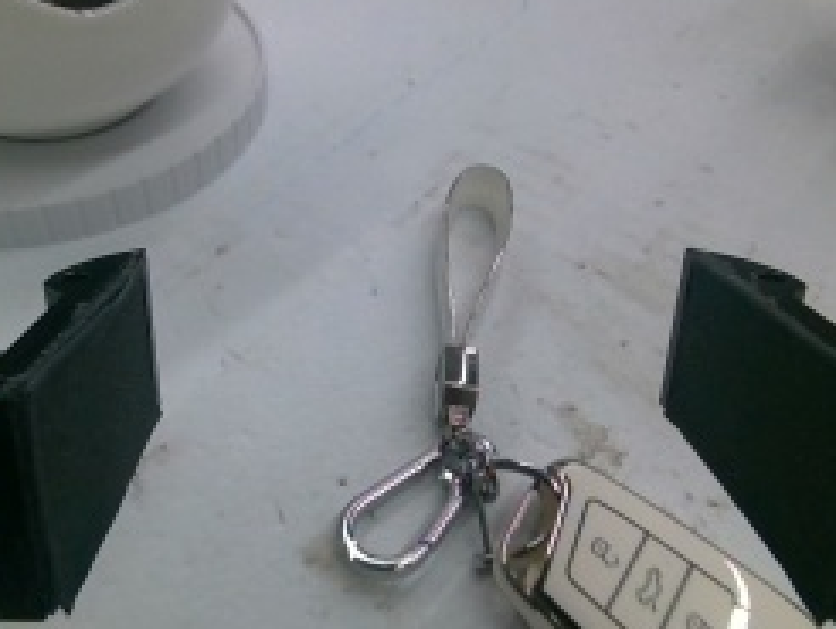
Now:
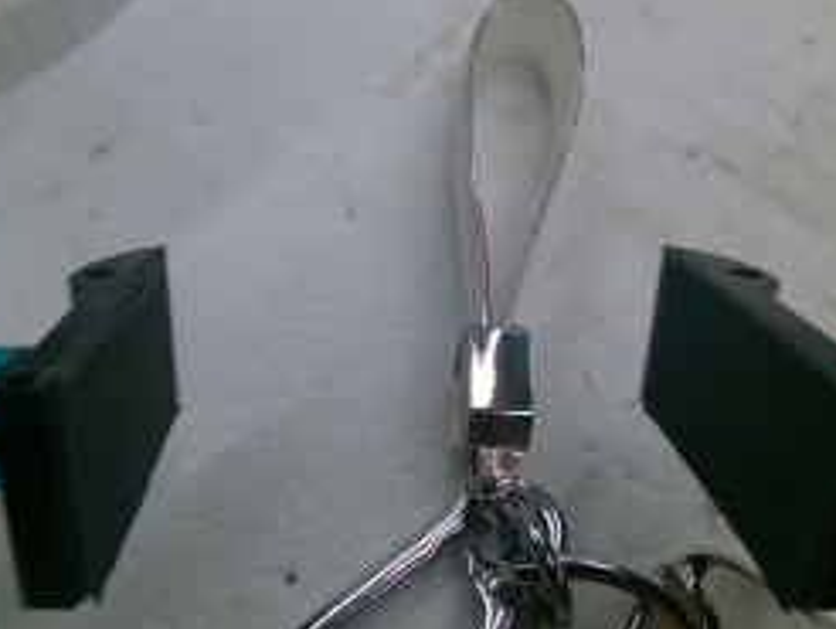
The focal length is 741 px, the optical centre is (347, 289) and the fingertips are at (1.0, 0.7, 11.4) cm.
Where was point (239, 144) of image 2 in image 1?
[305, 250]
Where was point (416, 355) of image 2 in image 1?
[414, 371]
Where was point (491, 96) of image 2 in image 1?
[459, 228]
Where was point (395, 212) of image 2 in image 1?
[402, 292]
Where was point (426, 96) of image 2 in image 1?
[420, 226]
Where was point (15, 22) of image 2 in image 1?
[173, 171]
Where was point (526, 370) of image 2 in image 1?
[476, 372]
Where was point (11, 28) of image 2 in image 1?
[170, 175]
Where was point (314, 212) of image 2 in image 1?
[352, 290]
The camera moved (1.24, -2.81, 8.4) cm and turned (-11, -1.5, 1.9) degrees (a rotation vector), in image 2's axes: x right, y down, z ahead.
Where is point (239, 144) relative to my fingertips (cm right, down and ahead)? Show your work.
Match in image 1: (305, 250)
Lens distortion: small
With the camera's turn undone = (305, 250) rotated by (11, 1.5, -1.9) degrees = (320, 105)
Parallax in x = 320 - 239 = 81 px
Pixels from centre = 320 - 347 = -27 px
Depth = (focal length * move right - pixels from centre * move ahead) / parallax = (741 * 1.24 - (-27) * 8.4) / 81 = (918.84 - (-226.8)) / 81 = 1145.64 / 81 = 14.1 cm
Right of the camera = (x - centre x) * depth / focal length = (239 - 347) * 14.1 / 741 = -2.1 cm
Down from the camera = (y - centre y) * depth / focal length = (144 - 289) * 14.1 / 741 = -2.8 cm
From the fingertips = (right, down, depth) - fingertips = (-2.1, -2.8, 14.1) - (1.0, 0.7, 11.4) = (-3.1, -3.5, 2.7) cm
Would the fingertips close on that exact spot? no
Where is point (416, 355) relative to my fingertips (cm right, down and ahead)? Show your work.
Match in image 1: (414, 371)
Lens distortion: small
With the camera's turn undone = (414, 371) rotated by (11, 1.5, -1.9) degrees = (434, 226)
Parallax in y = 226 - 355 = -129 px
Pixels from centre = 226 - 289 = -63 px
Depth = (focal length * move down - pixels from centre * move ahead) / parallax = (741 * (-2.81) - (-63) * 8.4) / (-129) = (-2082.21 - (-529.2)) / (-129) = -1553.01 / (-129) = 12.0 cm
Right of the camera = (x - centre x) * depth / focal length = (416 - 347) * 12.0 / 741 = 1.1 cm
Down from the camera = (y - centre y) * depth / focal length = (355 - 289) * 12.0 / 741 = 1.1 cm
From the fingertips = (right, down, depth) - fingertips = (1.1, 1.1, 12.0) - (1.0, 0.7, 11.4) = (0.1, 0.4, 0.6) cm
Would the fingertips close on that exact spot? maybe
